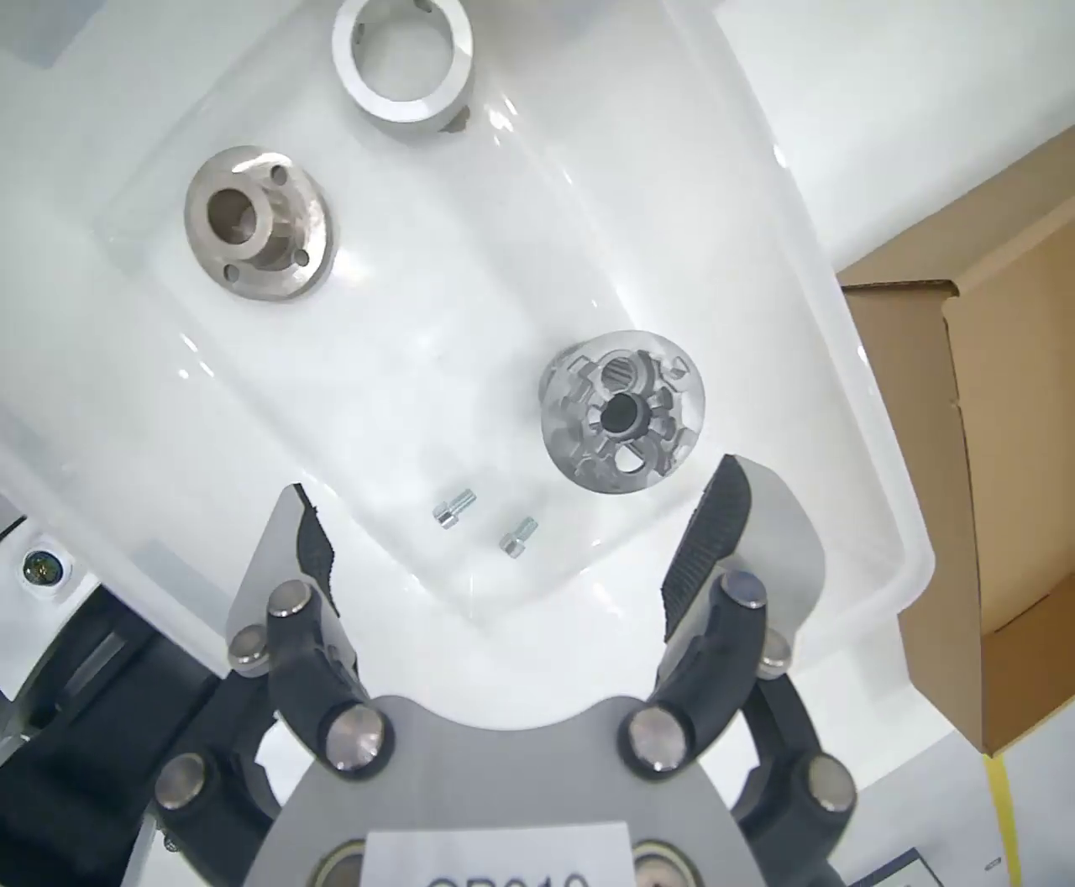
(1) Tell me how wide the flat round hub is. In centimeters, please.
Solution: 5.4 cm.
